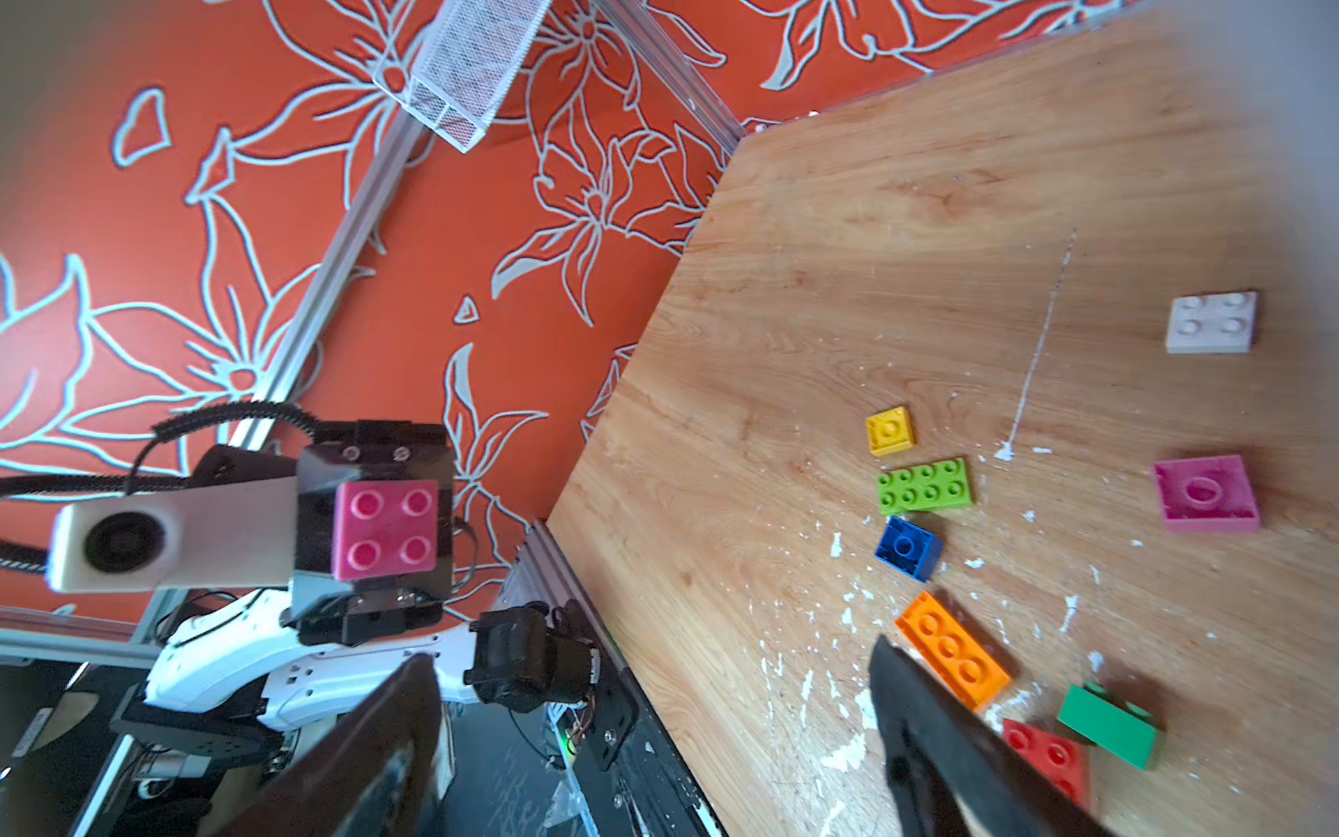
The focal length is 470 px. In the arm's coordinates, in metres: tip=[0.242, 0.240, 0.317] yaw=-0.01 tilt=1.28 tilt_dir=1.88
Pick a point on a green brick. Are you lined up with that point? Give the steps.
Green brick: pixel (1118, 727)
Where the gripper would land if lowered vertically: (1062, 766)
Offset right in the picture: about 0.036 m
Offset up in the picture: about 0.011 m
Picture right, in the arm's axes = (cos(yaw), sin(yaw)) = (cos(-0.01), sin(-0.01)) = (1.000, -0.010)
Picture up, in the arm's axes = (-sin(yaw), cos(yaw)) = (0.010, 1.000)
Move = offset right * picture right + offset up * picture up = 0.036 * (1.000, -0.010) + 0.011 * (0.010, 1.000) = (0.036, 0.011) m
New position = tip + move = (0.242, 0.240) + (0.036, 0.011) = (0.278, 0.251) m
Distance to move = sqrt(0.036^2 + 0.011^2) = 0.038 m
Lined up (within 0.02 m)? 0.038 >= 0.02, so no
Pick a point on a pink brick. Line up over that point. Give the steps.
Pink brick: pixel (383, 513)
Where the gripper would land if lowered vertically: (1062, 766)
Offset right in the picture: about -0.118 m
Offset up in the picture: about 0.064 m
Picture right, in the arm's axes = (cos(yaw), sin(yaw)) = (cos(-0.01), sin(-0.01)) = (1.000, -0.010)
Picture up, in the arm's axes = (-sin(yaw), cos(yaw)) = (0.010, 1.000)
Move = offset right * picture right + offset up * picture up = -0.118 * (1.000, -0.010) + 0.064 * (0.010, 1.000) = (-0.117, 0.065) m
New position = tip + move = (0.242, 0.240) + (-0.117, 0.065) = (0.125, 0.305) m
Distance to move = sqrt((-0.117)^2 + 0.065^2) = 0.134 m
Lined up before moving (within 0.02 m)? 0.134 >= 0.02, so no
